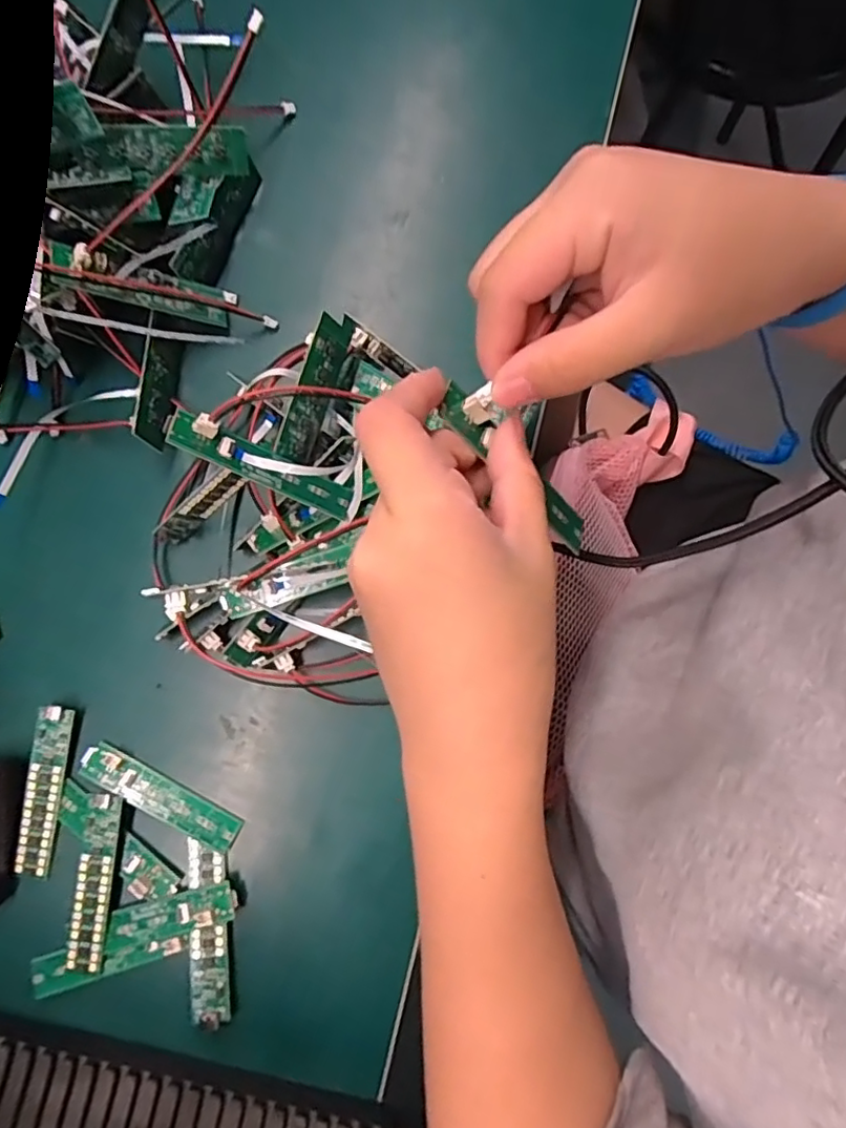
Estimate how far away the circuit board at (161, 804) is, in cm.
30.9
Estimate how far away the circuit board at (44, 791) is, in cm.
30.4
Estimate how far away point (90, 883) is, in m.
0.29
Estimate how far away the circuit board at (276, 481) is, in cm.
26.8
